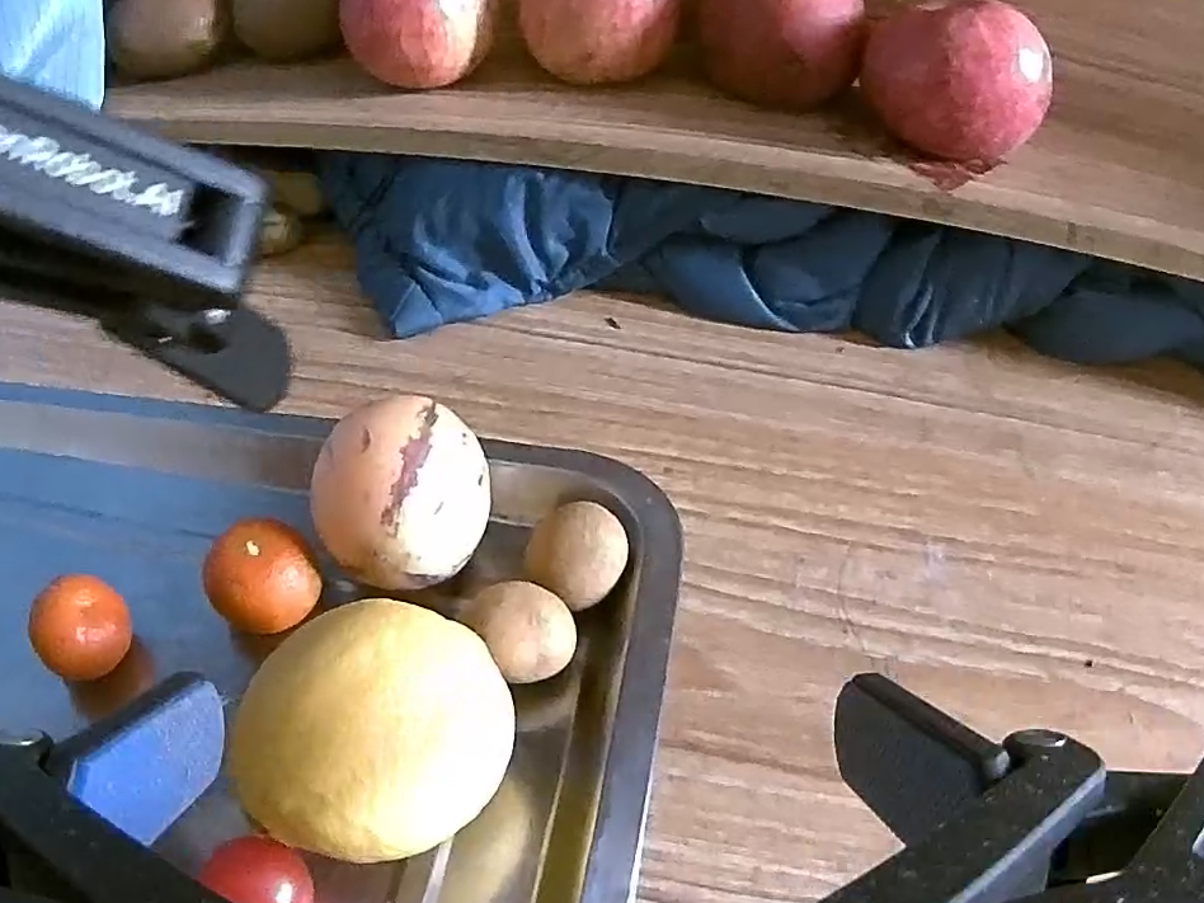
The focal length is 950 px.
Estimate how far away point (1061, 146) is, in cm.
31.8
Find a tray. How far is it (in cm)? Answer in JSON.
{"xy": [19, 487], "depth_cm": 30.7}
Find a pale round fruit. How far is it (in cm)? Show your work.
Pixel: (372, 739)
Edge pixels: (243, 694), (506, 769)
Size in pixels = √((506 - 243)² + (769 - 694)²) = 273 px
Physical size ≈ 5.9 cm
Distance from the camera = focal length × physical size / size in pixels = 950 × 5.9 / 273 = 20.5 cm
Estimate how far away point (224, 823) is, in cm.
21.8
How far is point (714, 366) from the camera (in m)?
0.337
